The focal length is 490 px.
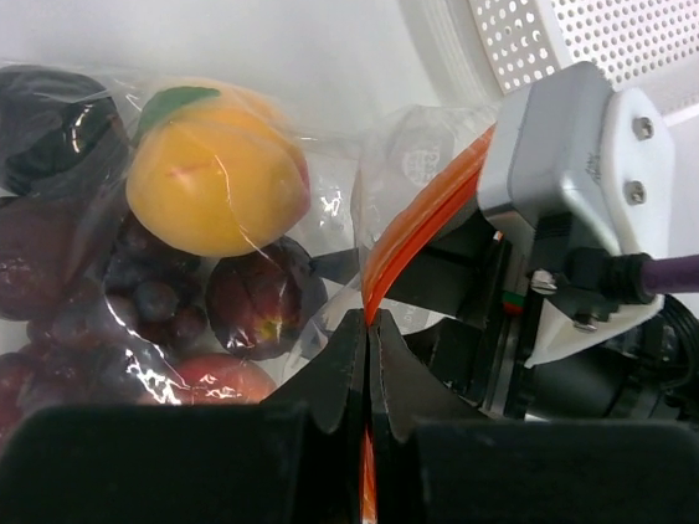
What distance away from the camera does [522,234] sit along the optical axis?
118 mm

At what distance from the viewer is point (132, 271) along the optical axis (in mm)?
246

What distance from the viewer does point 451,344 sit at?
15.2cm

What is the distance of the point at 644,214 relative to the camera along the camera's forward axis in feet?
0.34

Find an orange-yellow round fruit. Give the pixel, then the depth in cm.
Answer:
[216,173], 20.9 cm

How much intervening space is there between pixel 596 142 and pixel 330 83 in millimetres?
238

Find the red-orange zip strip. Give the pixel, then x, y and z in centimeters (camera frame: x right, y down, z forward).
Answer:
(423, 210), at (2.2, -1.5, 14.1)

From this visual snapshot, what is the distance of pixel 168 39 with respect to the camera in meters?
0.28

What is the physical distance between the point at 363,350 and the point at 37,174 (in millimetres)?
211

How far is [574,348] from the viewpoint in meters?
0.14

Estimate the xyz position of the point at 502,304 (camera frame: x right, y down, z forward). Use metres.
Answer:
(0.049, 0.014, 0.155)

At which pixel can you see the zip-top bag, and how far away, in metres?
[334,204], 0.320 metres

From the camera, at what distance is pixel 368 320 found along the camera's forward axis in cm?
13.2

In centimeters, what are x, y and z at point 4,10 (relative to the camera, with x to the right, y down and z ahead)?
(-17.4, -12.7, 24.8)

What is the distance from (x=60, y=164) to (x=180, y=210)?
0.262ft

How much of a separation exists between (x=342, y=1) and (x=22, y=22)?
0.18 m

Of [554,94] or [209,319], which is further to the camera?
[209,319]

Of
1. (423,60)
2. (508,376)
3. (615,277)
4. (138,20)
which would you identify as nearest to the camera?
(615,277)

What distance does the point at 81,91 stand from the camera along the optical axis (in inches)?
9.81

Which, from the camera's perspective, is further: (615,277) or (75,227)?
(75,227)
